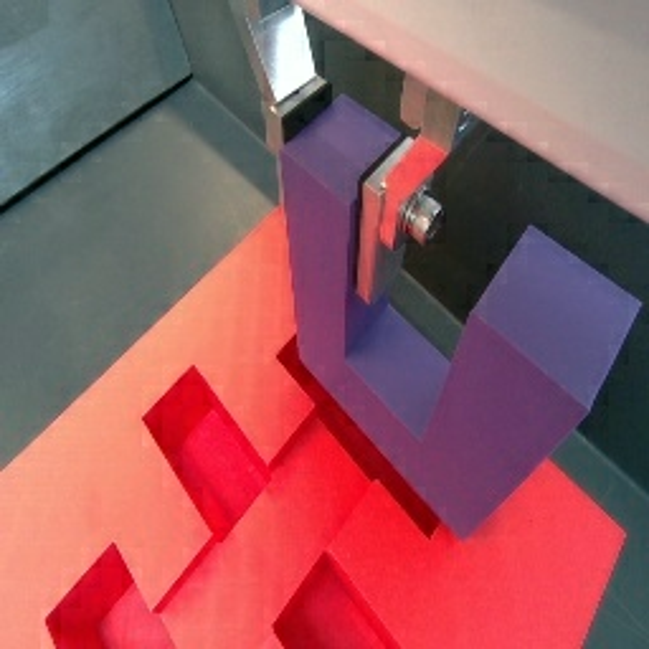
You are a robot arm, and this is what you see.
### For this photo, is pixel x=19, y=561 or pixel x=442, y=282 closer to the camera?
pixel x=19, y=561

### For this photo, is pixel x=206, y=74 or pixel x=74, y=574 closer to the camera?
pixel x=74, y=574

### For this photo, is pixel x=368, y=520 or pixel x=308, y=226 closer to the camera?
pixel x=308, y=226

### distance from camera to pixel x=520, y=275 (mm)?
104 millimetres

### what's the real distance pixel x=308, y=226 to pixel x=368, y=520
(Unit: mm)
108 millimetres

